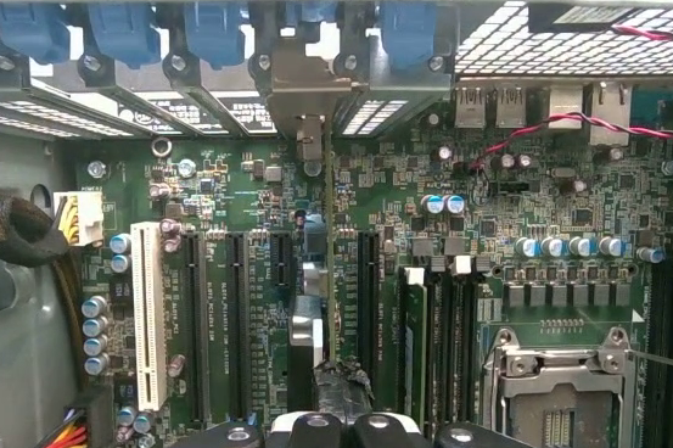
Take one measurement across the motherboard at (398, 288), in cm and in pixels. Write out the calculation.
Actual span ≈ 27.3 cm
Opposite edges: (83, 276), (650, 298)
Apparent span = sqrt((650 - 83)^2 + (298 - 276)^2) = 567 px
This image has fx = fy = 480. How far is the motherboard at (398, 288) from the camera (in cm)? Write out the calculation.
Distance from the camera = focal length * actual span / apparent span = 480 * 27.3 / 567 = 23.1 cm
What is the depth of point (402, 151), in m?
0.223
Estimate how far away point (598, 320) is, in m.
0.232
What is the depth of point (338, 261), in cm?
22.5
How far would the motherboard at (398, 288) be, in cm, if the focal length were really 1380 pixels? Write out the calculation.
Distance from the camera = focal length * actual span / apparent span = 1380 * 27.3 / 567 = 66.4 cm
